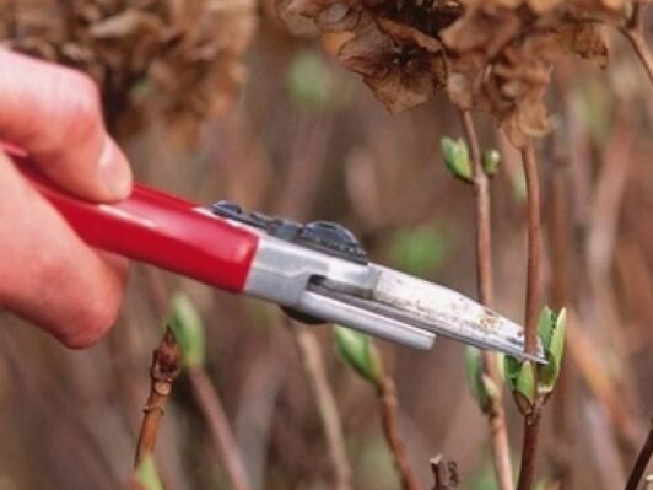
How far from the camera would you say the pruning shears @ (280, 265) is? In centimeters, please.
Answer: It's 58.2 cm away.
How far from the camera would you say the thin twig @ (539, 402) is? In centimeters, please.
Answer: It's 59.1 cm away.
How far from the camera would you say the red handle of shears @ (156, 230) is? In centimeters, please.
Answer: It's 58.2 cm away.
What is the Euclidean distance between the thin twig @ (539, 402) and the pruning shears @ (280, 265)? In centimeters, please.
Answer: It comes to 7.6 cm.
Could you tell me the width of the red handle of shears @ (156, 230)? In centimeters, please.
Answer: The red handle of shears @ (156, 230): about 1.8 cm.
